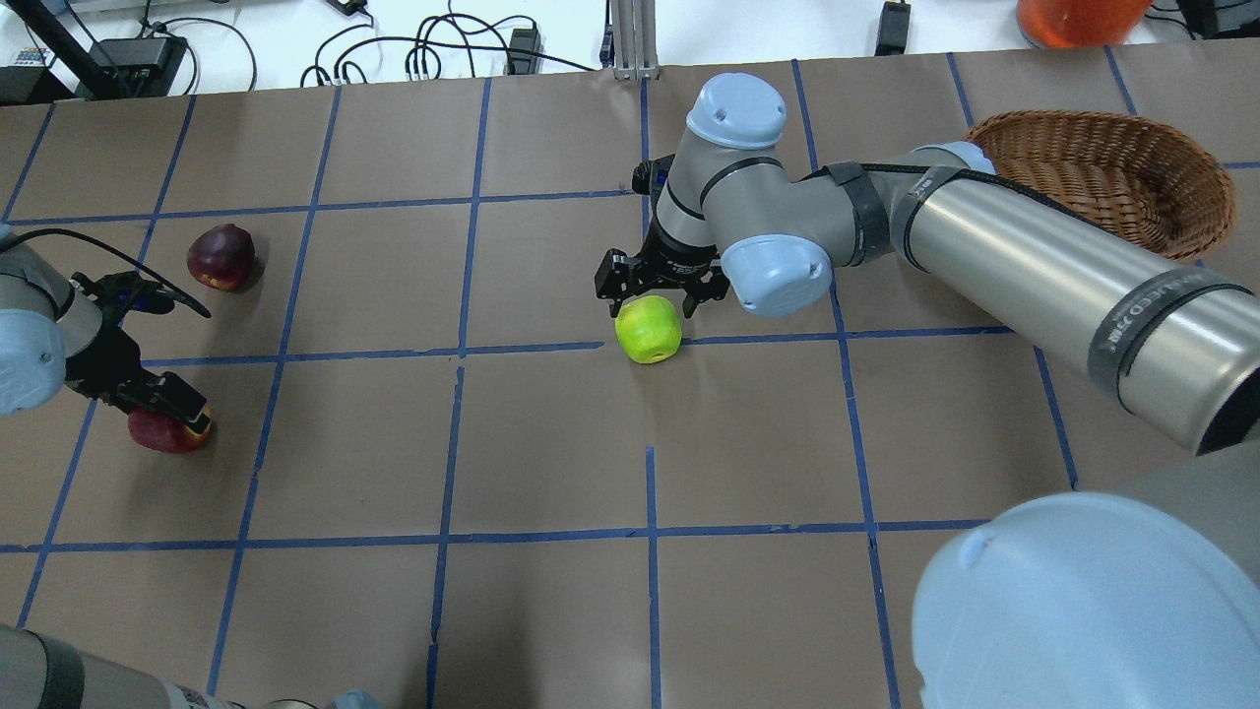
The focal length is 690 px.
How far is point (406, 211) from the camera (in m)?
0.990
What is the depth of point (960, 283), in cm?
46.6
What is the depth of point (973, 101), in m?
1.018
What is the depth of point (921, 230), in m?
0.495
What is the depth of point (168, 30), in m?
1.289
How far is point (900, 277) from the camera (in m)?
0.906
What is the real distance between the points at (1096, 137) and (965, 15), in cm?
41.0
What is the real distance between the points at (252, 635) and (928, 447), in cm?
79.7
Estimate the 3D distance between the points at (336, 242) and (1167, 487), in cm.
109.3
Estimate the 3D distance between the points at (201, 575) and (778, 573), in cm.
66.2
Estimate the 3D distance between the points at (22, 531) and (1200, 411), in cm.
113.3
